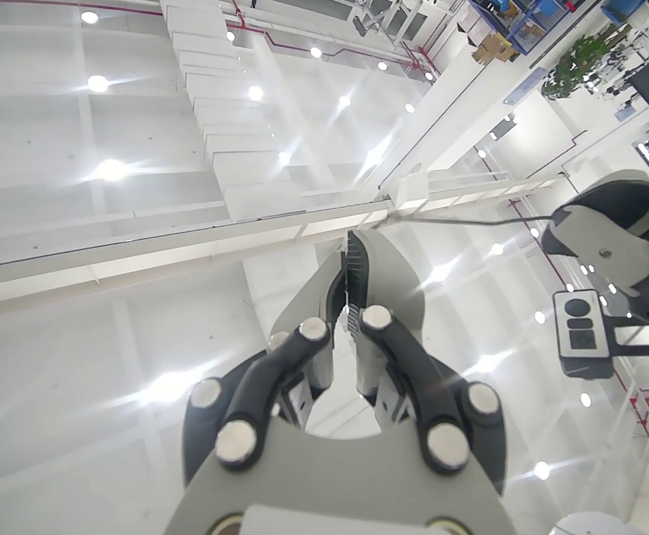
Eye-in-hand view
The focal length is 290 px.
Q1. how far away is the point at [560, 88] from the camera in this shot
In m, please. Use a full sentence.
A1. The camera sees the point at [560, 88] at a depth of 4.78 m.

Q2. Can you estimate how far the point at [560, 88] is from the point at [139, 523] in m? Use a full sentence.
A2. The segment joining the point at [139, 523] and the point at [560, 88] has a length of 9.59 m.

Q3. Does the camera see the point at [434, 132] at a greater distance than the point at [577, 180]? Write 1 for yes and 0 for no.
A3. 0

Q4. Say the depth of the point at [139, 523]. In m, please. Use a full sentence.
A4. The point at [139, 523] is at a depth of 3.58 m.

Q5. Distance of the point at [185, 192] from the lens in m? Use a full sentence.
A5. The image puts the point at [185, 192] at a depth of 5.24 m.

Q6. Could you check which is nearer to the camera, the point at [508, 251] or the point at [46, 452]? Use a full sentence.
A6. Between the point at [508, 251] and the point at [46, 452], the lens is nearest to the point at [46, 452].

